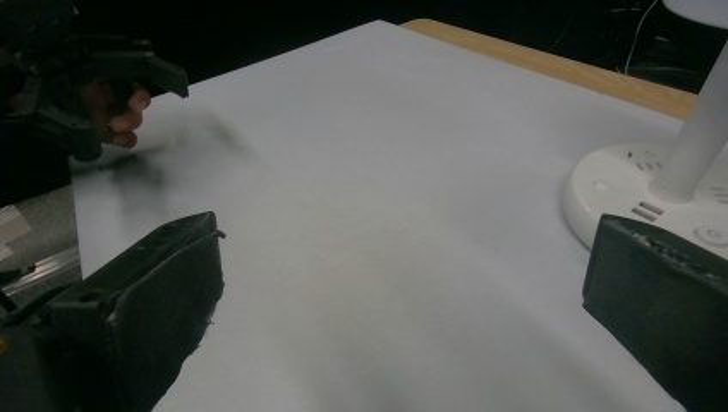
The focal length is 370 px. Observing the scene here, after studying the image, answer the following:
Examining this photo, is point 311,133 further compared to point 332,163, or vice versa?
point 311,133

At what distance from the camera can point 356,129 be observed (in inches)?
15.59

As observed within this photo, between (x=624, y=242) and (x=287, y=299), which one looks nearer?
(x=624, y=242)

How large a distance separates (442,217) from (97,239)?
0.287m

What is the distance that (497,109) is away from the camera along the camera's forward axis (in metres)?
0.395

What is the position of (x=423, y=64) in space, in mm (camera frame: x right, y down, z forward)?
(80, -188, 497)

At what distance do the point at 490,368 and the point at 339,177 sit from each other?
0.656 feet

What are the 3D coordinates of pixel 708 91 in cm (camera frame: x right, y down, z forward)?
(18.2, -6.0, 19.6)

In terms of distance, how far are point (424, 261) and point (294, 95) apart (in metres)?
0.305

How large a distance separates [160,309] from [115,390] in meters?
0.014

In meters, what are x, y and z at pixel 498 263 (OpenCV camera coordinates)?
(0.091, 0.039, 0.251)

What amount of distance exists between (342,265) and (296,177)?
116mm

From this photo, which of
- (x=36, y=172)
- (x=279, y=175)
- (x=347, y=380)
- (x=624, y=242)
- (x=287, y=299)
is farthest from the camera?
(x=36, y=172)

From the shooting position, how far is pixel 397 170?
0.337 m

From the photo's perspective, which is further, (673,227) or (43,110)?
(43,110)

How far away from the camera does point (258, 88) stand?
0.496 m

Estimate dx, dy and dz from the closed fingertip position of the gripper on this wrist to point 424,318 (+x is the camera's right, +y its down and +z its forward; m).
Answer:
(0.029, 0.062, 0.116)

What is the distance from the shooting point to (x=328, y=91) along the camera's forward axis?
468 mm

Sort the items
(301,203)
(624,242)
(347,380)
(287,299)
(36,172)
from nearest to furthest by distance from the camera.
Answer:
(624,242)
(347,380)
(287,299)
(301,203)
(36,172)

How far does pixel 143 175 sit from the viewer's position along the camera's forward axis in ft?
1.228

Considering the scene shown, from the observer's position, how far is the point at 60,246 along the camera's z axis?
126.6 centimetres

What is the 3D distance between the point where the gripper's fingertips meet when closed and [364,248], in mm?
164

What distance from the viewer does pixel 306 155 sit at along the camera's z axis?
1.216ft

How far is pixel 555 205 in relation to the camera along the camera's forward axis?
0.934 feet

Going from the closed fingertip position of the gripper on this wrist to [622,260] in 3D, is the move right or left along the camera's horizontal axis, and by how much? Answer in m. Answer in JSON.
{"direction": "right", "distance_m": 0.045}

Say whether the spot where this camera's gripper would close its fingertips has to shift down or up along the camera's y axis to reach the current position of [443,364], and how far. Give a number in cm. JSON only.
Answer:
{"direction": "down", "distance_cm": 8.2}

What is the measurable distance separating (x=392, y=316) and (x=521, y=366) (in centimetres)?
7.6
